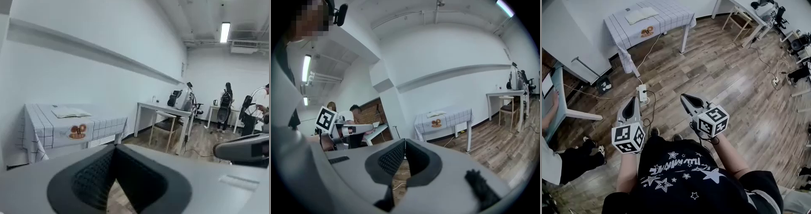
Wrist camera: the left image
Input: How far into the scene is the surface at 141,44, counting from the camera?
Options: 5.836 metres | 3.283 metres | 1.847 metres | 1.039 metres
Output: 1.847 metres
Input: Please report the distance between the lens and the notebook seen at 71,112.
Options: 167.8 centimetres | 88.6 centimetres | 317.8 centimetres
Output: 88.6 centimetres
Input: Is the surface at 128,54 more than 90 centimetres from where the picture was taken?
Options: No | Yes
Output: Yes
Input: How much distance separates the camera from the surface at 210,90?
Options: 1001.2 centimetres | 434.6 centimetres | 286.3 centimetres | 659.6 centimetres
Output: 434.6 centimetres
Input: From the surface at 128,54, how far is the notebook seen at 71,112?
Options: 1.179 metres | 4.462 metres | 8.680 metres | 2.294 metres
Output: 1.179 metres
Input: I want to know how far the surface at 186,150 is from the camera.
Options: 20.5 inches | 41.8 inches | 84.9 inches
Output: 84.9 inches
